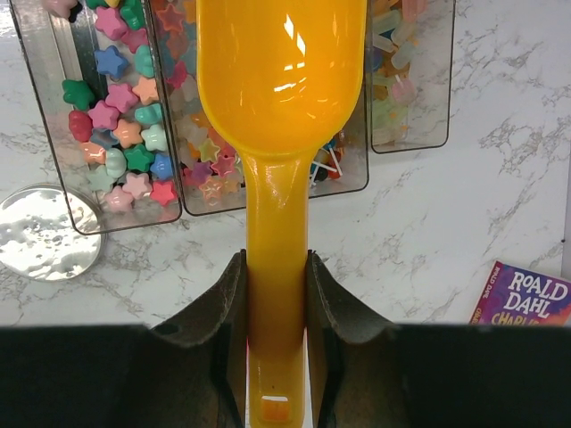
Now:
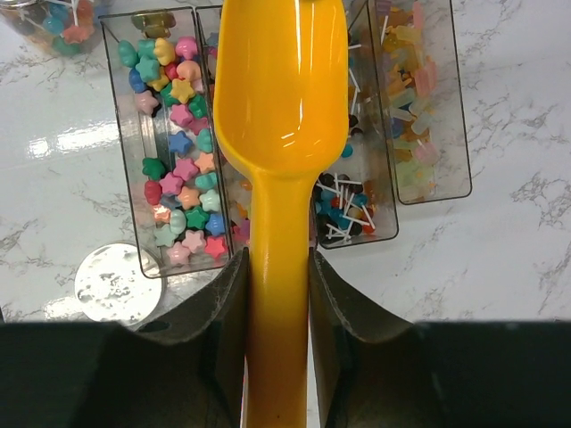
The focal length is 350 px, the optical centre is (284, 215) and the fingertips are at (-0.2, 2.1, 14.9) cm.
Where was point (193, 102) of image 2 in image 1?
[125, 7]
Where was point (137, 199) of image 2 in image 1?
[61, 132]
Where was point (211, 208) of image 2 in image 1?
[157, 147]
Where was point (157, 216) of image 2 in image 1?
[89, 156]
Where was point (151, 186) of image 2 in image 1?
[77, 118]
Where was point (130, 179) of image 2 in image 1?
[45, 107]
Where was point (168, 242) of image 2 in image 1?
[105, 187]
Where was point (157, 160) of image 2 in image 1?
[83, 83]
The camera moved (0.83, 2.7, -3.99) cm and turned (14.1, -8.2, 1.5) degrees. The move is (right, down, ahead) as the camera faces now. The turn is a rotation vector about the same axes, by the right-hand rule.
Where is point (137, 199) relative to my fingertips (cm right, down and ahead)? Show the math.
Match in image 1: (61, 132)
Lens distortion: small
With the camera's turn undone = (61, 132) rotated by (-14.1, 8.2, -1.5) degrees = (130, 227)
Parallax in y = 227 - 199 = 28 px
Pixels from centre = 227 - 215 = 12 px
Depth = (focal length * move down - pixels from centre * move ahead) / parallax = (350 * 2.7 - 12 * (-3.99)) / 28 = (945 - (-47.88)) / 28 = 992.88 / 28 = 35.5 cm
Right of the camera = (x - centre x) * depth / focal length = (137 - 284) * 35.5 / 350 = -14.9 cm
Down from the camera = (y - centre y) * depth / focal length = (199 - 215) * 35.5 / 350 = -1.6 cm
From the fingertips = (right, down, depth) - fingertips = (-14.9, -1.6, 35.5) - (-0.2, 2.1, 14.9) = (-14.7, -3.7, 20.6) cm
Between the fingers? no
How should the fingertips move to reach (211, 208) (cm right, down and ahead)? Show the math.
Match in image 1: (157, 147)
Lens distortion: small
With the camera's turn undone = (157, 147) rotated by (-14.1, 8.2, -1.5) degrees = (212, 238)
Parallax in y = 238 - 208 = 30 px
Pixels from centre = 238 - 215 = 23 px
Depth = (focal length * move down - pixels from centre * move ahead) / parallax = (350 * 2.7 - 23 * (-3.99)) / 30 = (945 - (-91.77)) / 30 = 1036.77 / 30 = 34.6 cm
Right of the camera = (x - centre x) * depth / focal length = (211 - 284) * 34.6 / 350 = -7.2 cm
Down from the camera = (y - centre y) * depth / focal length = (208 - 215) * 34.6 / 350 = -0.7 cm
From the fingertips = (right, down, depth) - fingertips = (-7.2, -0.7, 34.6) - (-0.2, 2.1, 14.9) = (-7.0, -2.8, 19.7) cm
Between the fingers? no
